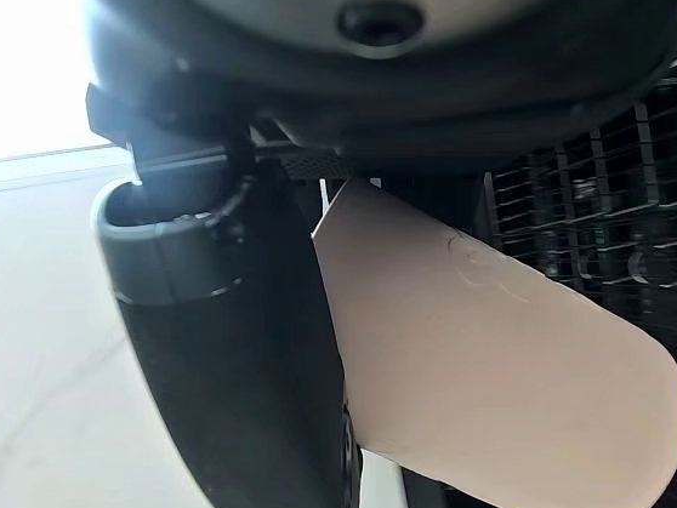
Input: Work out which of point (377, 387) and point (564, 110) is closer to the camera.
Output: point (564, 110)
Input: quick q: point (373, 447) under 40 millimeters from the cam?
Output: no
Input: i need the depth for point (371, 277)
Output: 85 millimeters
Input: distance point (490, 343) and point (564, 110)
Output: 52 millimeters
Input: Work out how far point (490, 343) is from the camera's viewpoint.
Output: 83 millimeters
Input: So how far is point (456, 441) from point (373, 447)?
Output: 19 millimeters
